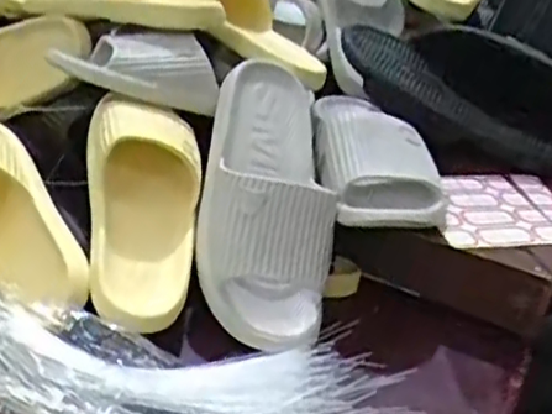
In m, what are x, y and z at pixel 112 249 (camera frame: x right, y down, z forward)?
(-0.138, 0.035, 0.656)

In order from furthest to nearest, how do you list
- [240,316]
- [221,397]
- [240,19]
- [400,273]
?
[240,19]
[400,273]
[240,316]
[221,397]

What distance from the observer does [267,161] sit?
72.0cm

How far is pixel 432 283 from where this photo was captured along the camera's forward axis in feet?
2.359

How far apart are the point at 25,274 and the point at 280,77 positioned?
29.8cm

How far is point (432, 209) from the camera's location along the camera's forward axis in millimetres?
725

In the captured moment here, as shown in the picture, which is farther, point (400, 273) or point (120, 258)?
point (400, 273)

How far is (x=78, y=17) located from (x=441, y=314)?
486 mm

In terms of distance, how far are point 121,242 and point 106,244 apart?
0.041 feet

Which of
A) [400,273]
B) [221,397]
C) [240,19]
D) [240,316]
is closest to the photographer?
[221,397]

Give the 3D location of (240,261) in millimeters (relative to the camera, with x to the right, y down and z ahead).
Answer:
(-30, 46, 654)

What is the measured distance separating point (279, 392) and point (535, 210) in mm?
336

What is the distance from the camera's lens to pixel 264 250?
657 mm

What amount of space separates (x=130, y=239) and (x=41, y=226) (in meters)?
0.082

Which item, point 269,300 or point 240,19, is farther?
point 240,19

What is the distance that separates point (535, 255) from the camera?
693 mm

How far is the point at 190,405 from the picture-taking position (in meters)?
0.584

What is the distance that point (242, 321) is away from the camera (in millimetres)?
654

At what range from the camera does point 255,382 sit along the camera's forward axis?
0.609m

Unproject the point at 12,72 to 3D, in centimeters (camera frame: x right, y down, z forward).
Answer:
(-29.3, -15.0, 86.7)

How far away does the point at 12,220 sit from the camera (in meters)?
0.695

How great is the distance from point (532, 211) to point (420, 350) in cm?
17.9

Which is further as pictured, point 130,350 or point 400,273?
point 400,273
